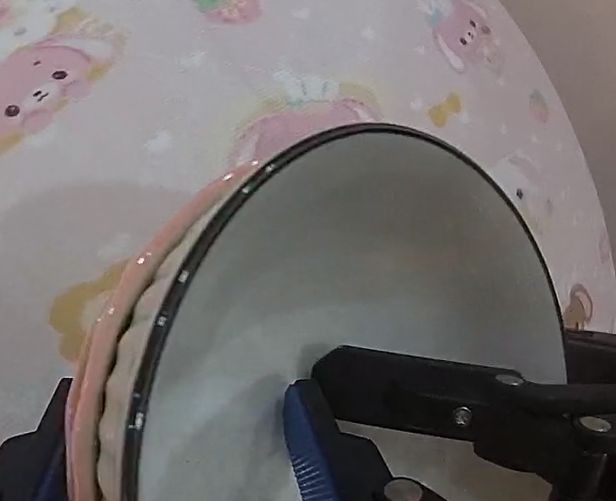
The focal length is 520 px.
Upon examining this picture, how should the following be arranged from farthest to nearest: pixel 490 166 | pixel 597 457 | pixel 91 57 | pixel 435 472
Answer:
pixel 490 166 → pixel 91 57 → pixel 435 472 → pixel 597 457

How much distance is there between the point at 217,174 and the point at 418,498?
0.128 meters

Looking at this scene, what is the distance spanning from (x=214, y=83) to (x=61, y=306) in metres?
0.099

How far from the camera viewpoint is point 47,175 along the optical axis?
14.0cm

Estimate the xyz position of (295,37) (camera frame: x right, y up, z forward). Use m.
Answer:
(-0.002, 0.092, 0.212)

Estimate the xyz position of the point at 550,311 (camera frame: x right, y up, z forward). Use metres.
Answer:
(0.064, -0.015, 0.124)

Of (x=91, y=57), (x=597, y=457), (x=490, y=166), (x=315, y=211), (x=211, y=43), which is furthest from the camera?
(x=490, y=166)

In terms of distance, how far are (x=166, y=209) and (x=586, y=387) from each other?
131mm

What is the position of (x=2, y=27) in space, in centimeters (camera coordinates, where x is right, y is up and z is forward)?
(-9.8, 7.7, 14.0)

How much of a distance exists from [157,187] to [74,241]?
0.108 feet

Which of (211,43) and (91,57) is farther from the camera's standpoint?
(211,43)

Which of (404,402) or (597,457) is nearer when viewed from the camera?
(597,457)

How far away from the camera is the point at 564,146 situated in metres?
0.346

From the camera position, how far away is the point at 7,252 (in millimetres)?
129

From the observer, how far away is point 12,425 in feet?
0.391

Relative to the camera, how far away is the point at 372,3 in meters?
0.252

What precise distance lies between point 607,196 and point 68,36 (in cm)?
54.1

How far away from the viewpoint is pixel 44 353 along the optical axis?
0.424ft

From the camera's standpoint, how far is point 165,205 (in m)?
0.160

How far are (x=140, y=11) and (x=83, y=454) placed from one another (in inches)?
6.34

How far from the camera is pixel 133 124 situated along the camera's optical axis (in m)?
0.160

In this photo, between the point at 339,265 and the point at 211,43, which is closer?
the point at 339,265

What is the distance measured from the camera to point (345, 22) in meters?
0.234
